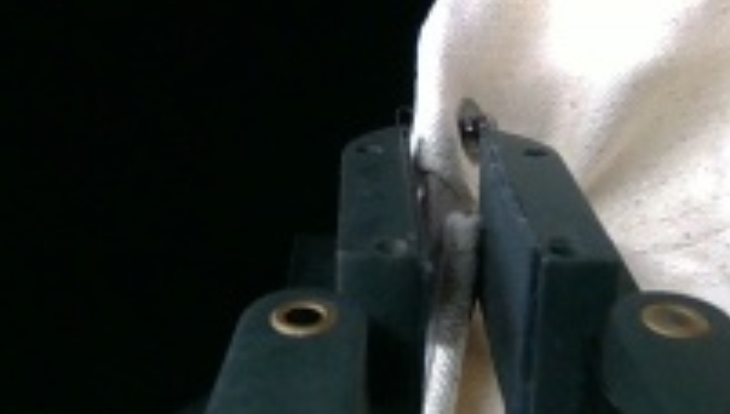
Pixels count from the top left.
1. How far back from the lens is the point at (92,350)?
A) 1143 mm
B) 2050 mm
A
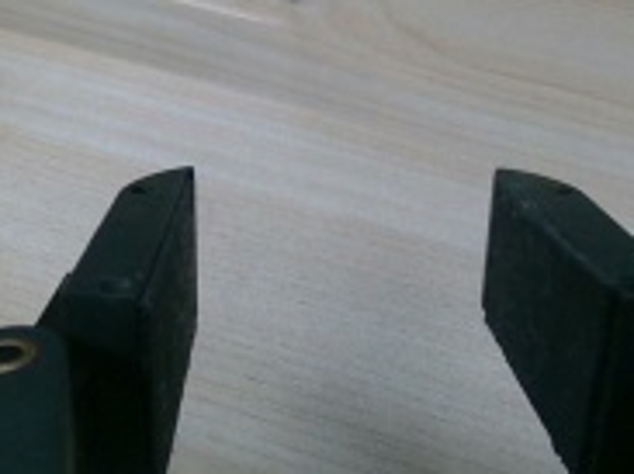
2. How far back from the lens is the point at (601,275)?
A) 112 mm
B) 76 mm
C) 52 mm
B
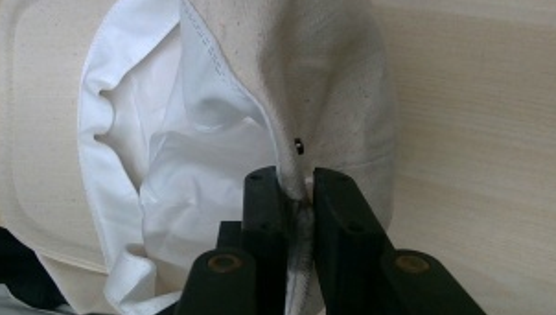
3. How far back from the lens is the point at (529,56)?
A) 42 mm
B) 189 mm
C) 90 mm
B
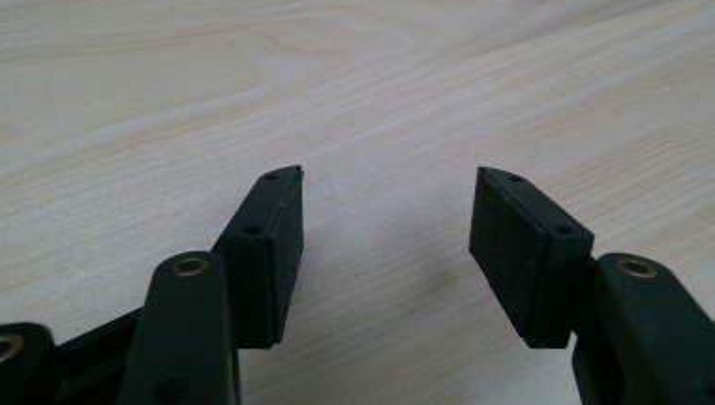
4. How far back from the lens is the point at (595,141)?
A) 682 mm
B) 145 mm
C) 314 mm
B
